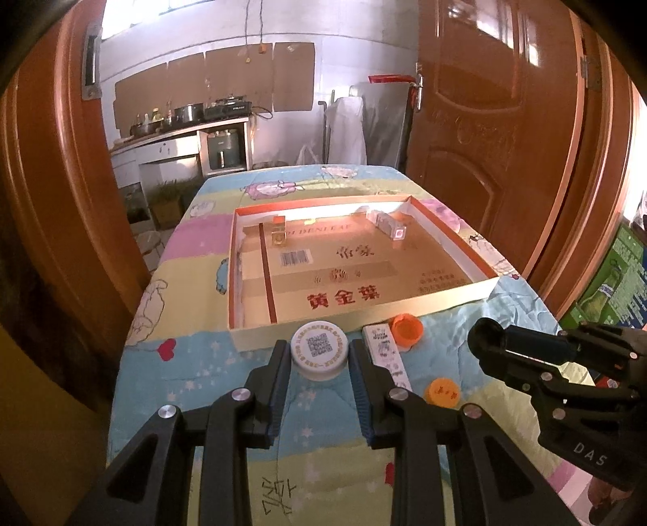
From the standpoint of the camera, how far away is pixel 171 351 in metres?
0.197

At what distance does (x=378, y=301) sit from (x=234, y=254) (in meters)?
0.173

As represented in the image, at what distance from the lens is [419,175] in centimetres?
101.2

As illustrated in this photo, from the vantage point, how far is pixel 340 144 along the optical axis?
135.0cm

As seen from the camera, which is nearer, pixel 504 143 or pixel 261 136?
pixel 504 143

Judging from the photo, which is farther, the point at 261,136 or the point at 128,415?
the point at 261,136

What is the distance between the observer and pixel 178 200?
1.566 metres

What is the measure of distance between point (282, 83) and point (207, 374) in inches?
85.46

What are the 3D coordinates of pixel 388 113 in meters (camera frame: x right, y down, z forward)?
(0.441, -1.100, 1.295)

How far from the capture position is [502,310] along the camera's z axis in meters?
0.247

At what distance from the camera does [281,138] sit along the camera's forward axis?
71.24 inches

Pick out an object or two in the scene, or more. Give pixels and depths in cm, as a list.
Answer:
- white cap [320, 354]: 11.6 cm
- quilt-covered desk [194, 376]: 18.2 cm
- shallow cardboard tray [364, 320]: 21.7 cm

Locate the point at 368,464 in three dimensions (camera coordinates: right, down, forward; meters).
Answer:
(0.033, 0.128, 0.139)

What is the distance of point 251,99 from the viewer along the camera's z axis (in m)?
1.552

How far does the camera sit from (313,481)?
129 mm

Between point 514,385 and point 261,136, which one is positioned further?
point 261,136

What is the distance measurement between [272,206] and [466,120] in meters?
0.766

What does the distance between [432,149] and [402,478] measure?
3.678 feet
